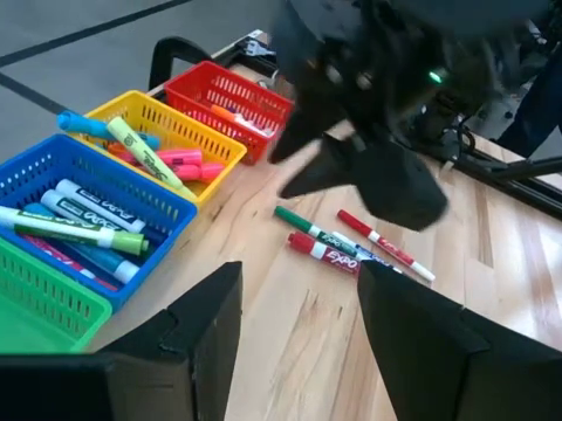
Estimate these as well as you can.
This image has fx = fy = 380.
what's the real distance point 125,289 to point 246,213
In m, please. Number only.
0.191

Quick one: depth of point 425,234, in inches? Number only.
20.2

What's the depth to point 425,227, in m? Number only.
0.232

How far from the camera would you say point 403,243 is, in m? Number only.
0.485

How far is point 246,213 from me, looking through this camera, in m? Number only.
0.433

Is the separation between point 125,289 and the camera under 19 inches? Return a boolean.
true

